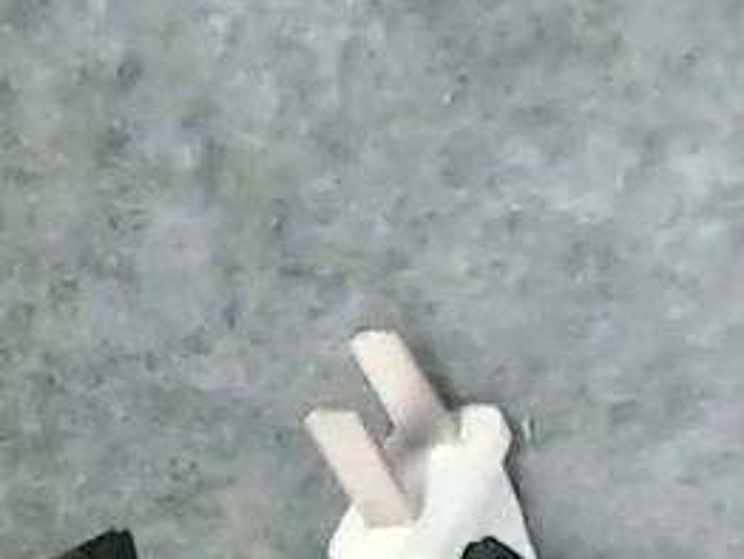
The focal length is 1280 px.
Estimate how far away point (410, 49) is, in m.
0.134
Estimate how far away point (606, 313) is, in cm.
13.9
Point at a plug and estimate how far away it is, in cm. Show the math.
Location: (435, 503)
Edges: (347, 494), (506, 463)
Size in pixels = √((506 - 347)² + (494 - 463)²) = 162 px
Physical size ≈ 1.9 cm
Depth = focal length · physical size / size in pixels = 1280 · 1.9 / 162 = 15.0 cm
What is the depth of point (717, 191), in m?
0.132
